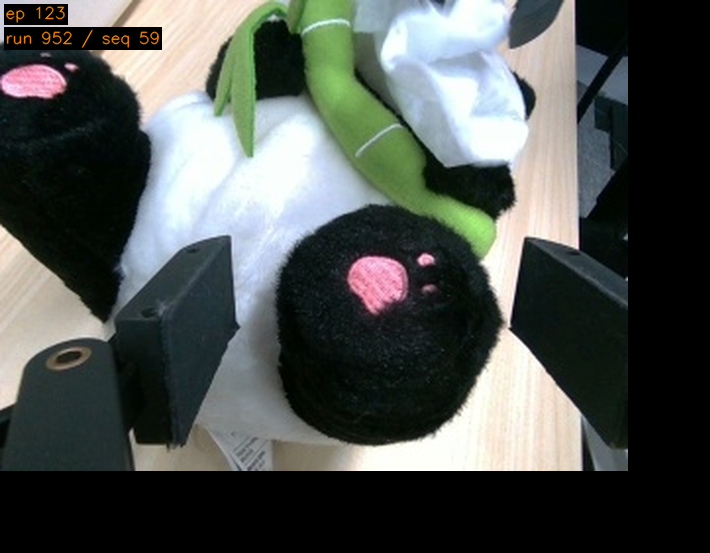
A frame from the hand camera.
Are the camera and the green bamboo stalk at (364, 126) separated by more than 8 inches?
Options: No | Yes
No
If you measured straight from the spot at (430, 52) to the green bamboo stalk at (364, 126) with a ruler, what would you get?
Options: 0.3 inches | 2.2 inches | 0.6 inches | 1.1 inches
1.1 inches
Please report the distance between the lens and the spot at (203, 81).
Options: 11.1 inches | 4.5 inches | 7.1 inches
11.1 inches
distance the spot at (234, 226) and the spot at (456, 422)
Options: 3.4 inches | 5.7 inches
5.7 inches
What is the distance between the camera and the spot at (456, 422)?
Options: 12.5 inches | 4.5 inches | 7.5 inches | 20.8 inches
7.5 inches
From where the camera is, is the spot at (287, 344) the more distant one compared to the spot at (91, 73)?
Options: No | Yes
No
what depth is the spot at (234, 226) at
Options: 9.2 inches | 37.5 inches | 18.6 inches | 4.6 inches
4.6 inches
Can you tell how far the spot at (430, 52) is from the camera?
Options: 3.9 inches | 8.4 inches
3.9 inches
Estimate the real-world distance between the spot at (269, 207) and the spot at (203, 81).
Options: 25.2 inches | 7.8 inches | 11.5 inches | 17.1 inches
7.8 inches
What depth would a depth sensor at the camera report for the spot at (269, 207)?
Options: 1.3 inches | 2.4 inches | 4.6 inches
4.6 inches
